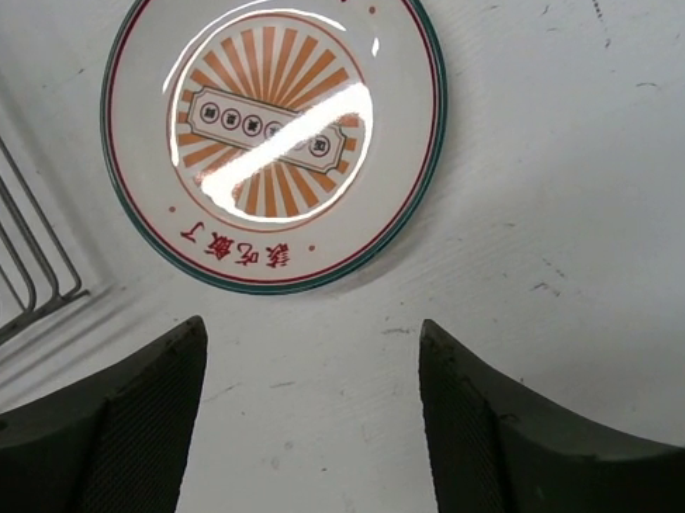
The approach depth from the fingertips to the plate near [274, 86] is about 0.20 meters.
The left/right gap between the gripper fingers and the plate measures 0.03 meters to the left.
